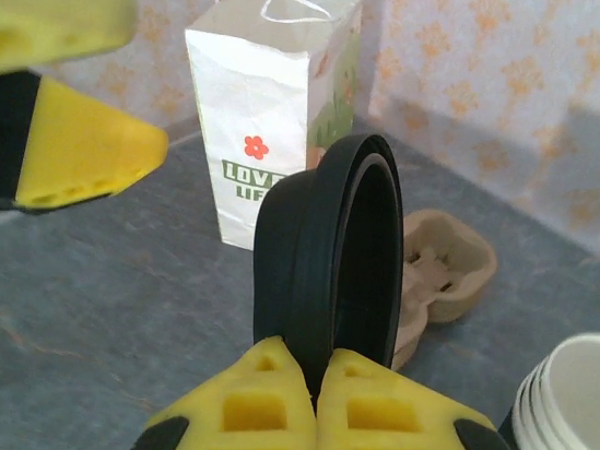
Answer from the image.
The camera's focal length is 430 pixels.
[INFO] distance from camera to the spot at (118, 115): 18.8 centimetres
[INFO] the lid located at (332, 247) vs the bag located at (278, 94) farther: the bag
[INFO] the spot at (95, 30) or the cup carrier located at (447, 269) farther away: the cup carrier located at (447, 269)
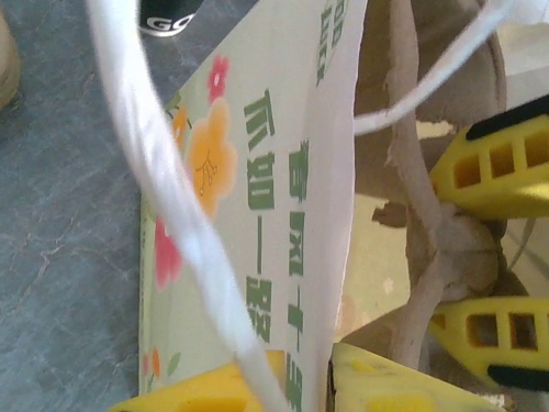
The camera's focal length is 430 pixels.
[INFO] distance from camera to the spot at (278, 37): 12.6 centimetres
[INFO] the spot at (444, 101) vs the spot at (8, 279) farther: the spot at (8, 279)
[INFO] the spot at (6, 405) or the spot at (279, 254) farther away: the spot at (6, 405)
